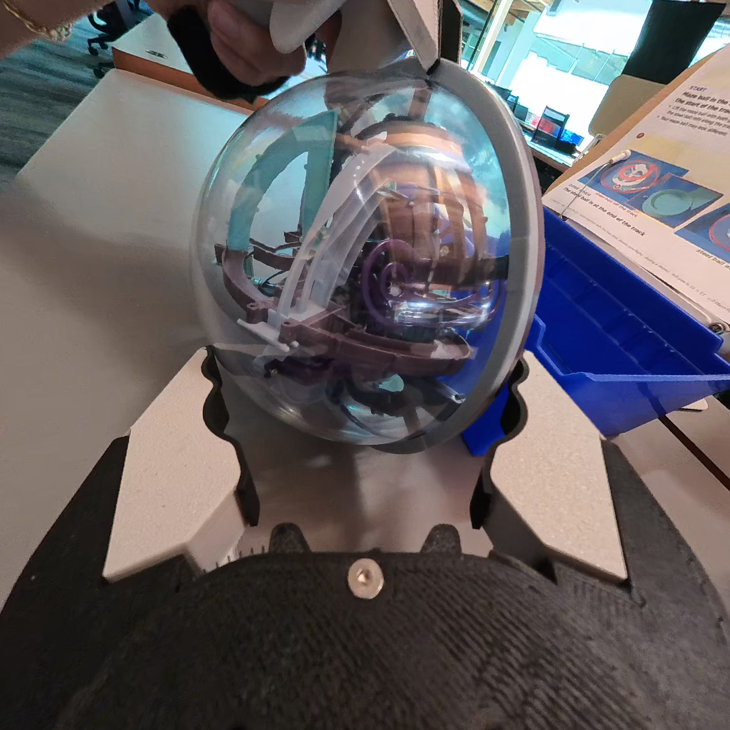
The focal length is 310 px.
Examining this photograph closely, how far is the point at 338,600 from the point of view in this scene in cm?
4.7

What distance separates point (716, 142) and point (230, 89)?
0.440 metres

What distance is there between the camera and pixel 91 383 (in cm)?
16.6

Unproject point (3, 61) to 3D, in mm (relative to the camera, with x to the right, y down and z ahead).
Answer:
(-2539, -2133, 2154)

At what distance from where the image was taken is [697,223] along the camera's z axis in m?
0.286

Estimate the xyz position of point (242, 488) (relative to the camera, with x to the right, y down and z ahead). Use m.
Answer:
(-0.028, 0.028, 0.069)

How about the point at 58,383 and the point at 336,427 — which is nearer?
the point at 336,427

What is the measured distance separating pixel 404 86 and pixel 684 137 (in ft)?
1.337

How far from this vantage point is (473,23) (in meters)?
4.935

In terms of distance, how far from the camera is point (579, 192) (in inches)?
14.20

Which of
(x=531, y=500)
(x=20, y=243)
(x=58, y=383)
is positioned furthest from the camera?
(x=20, y=243)

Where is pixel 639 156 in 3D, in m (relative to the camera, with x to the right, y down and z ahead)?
(0.305, -0.232, 0.340)

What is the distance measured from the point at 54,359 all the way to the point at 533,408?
0.767ft

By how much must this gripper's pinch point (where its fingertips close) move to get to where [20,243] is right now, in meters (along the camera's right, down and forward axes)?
(-0.239, -0.069, 0.060)

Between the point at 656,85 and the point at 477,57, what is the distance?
5.215m

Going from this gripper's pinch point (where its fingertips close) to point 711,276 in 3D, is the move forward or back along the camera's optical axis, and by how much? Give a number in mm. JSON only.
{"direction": "forward", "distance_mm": 112}

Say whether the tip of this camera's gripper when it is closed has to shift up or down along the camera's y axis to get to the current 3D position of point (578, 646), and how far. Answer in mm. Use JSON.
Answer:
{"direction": "down", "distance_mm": 54}

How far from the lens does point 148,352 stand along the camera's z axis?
0.620 feet

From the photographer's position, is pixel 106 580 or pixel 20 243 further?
pixel 20 243

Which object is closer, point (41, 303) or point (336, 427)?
point (336, 427)

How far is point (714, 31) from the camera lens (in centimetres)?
446.6

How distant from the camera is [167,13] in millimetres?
161

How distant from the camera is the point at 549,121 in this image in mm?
3647

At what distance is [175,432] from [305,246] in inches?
2.60

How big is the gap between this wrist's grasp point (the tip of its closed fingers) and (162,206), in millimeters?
280

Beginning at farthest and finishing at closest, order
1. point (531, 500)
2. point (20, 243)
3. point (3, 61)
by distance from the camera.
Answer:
point (3, 61)
point (20, 243)
point (531, 500)

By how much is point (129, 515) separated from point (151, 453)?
16mm
